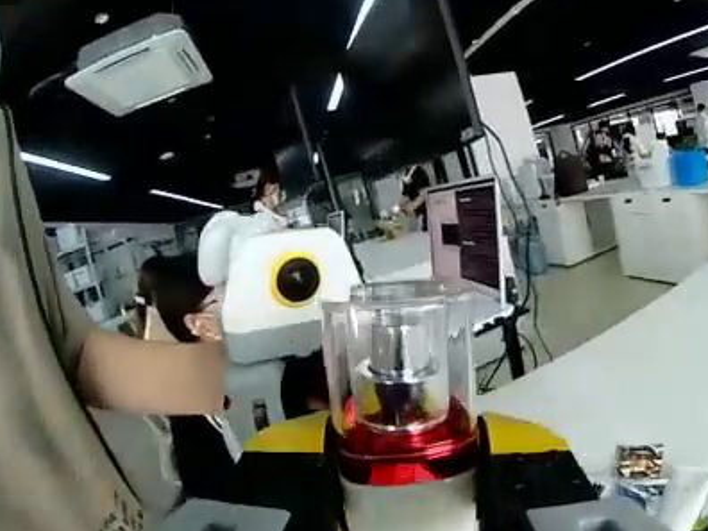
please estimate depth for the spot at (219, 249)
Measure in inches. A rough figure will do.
roughly 7 in

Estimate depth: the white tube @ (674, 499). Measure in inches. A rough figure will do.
roughly 9 in

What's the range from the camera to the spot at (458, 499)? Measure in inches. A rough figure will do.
roughly 3 in

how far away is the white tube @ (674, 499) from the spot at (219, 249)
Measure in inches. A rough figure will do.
roughly 18 in

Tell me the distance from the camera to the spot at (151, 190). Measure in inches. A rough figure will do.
roughly 200 in

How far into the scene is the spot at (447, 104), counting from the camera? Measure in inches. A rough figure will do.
roughly 19 in

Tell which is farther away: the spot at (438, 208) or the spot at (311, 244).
the spot at (438, 208)

